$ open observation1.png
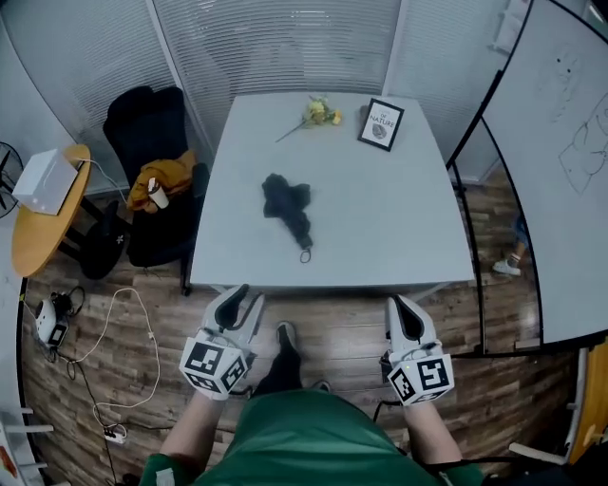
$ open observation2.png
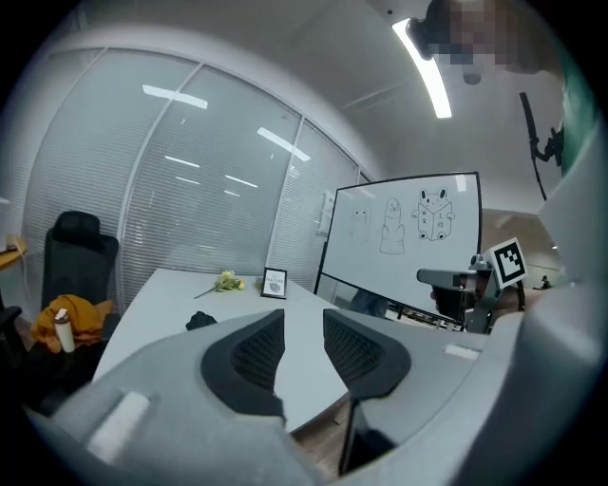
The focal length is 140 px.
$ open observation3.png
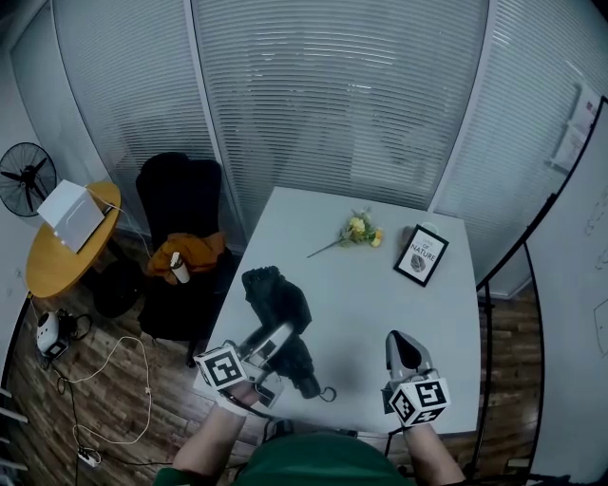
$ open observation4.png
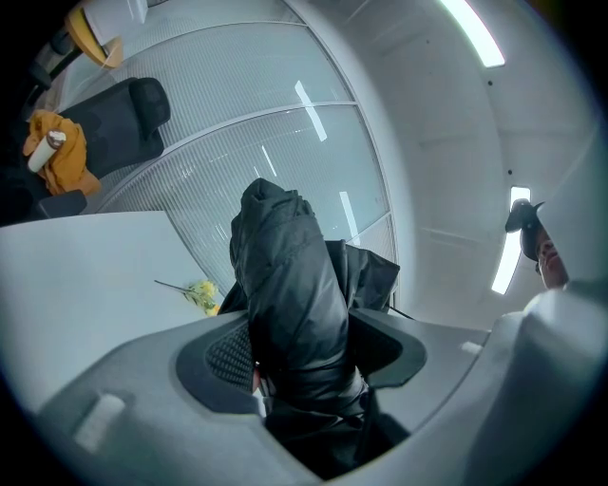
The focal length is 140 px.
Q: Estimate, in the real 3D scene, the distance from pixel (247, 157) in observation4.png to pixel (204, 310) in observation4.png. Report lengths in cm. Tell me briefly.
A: Around 84.1 centimeters.
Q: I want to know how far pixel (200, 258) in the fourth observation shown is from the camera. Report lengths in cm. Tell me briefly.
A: About 73.7 centimeters.
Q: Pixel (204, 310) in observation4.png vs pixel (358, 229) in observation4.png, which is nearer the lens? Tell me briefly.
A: It looks like pixel (204, 310) in observation4.png is nearer.
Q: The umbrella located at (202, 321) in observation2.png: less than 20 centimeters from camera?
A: No
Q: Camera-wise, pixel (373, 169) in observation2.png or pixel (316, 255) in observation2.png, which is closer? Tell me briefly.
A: Pixel (316, 255) in observation2.png is the nearer one.
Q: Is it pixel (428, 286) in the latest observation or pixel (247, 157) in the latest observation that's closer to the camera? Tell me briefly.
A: I'd say pixel (247, 157) in the latest observation.
